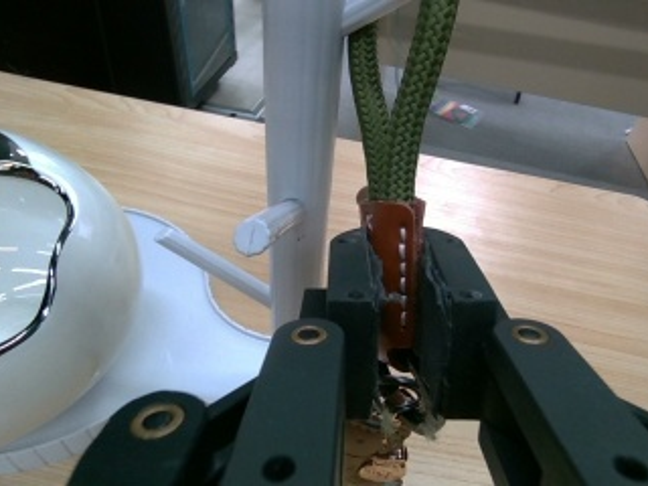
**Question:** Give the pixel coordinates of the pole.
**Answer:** (300,152)

